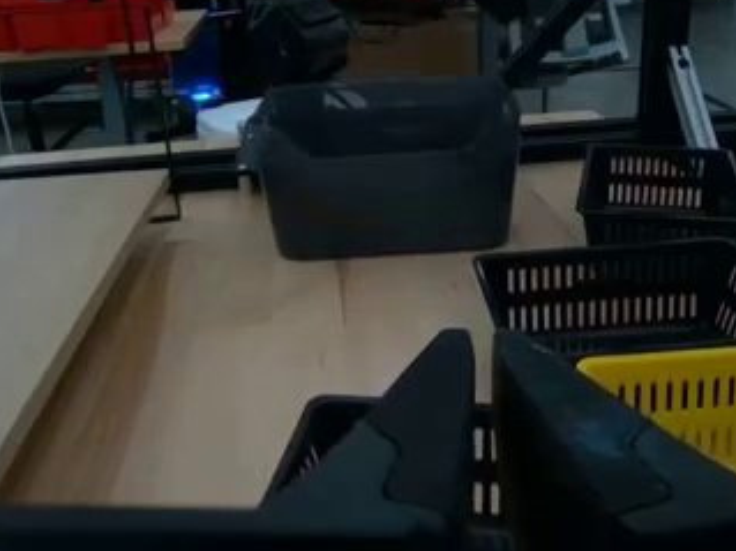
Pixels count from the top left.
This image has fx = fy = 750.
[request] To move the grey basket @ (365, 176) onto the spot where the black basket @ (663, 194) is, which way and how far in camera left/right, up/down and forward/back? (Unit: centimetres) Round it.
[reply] Right: 24 centimeters, down: 1 centimeter, forward: 8 centimeters
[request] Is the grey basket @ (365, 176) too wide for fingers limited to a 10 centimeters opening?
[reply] Yes
